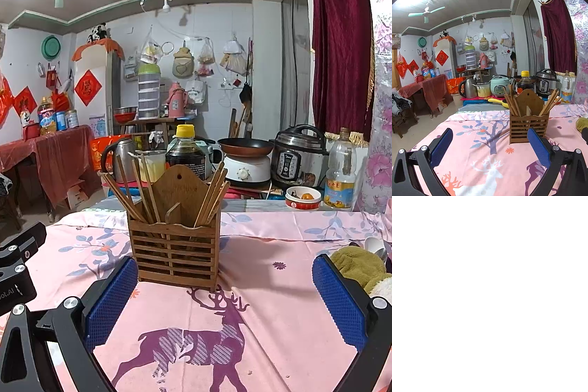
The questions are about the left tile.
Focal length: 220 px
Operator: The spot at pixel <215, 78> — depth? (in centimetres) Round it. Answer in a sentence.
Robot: The spot at pixel <215, 78> sits about 215 cm away.
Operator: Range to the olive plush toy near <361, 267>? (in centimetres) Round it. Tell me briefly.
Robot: Maybe 26 cm.
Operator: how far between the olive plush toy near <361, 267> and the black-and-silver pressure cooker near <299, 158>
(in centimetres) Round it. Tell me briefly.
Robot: Approximately 63 cm.
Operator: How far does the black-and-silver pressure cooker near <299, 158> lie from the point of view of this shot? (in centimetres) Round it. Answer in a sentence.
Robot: It's roughly 80 cm from the lens.
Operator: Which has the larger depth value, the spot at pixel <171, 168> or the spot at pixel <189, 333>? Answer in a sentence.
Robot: I think the spot at pixel <171, 168>.
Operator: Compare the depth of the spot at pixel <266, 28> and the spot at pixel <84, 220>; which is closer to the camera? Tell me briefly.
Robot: Should be the spot at pixel <84, 220>.
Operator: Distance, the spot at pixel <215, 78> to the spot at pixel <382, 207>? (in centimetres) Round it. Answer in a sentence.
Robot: That's roughly 219 cm.
